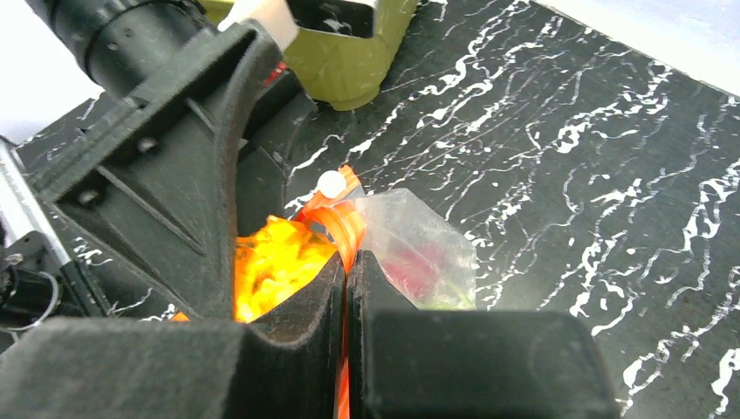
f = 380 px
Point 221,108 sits 134 mm from the camera.
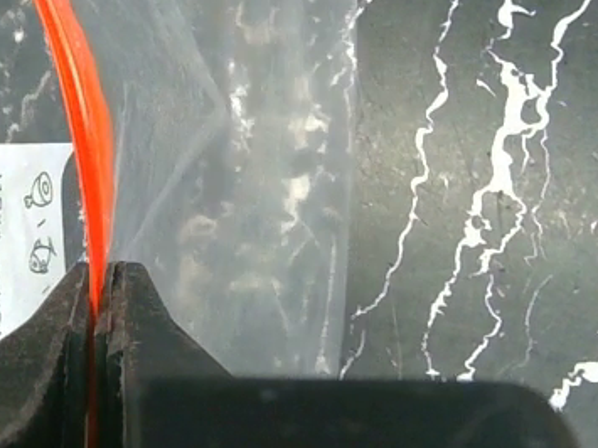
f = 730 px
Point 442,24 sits 378 mm from the camera.
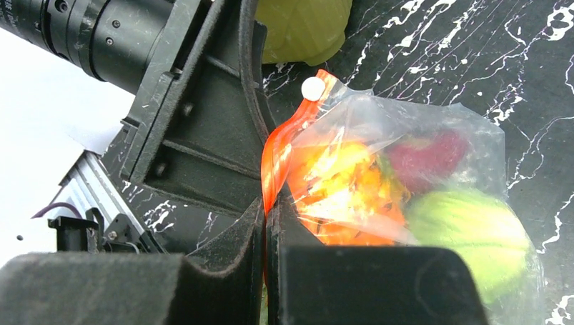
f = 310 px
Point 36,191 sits 629 mm from the camera.
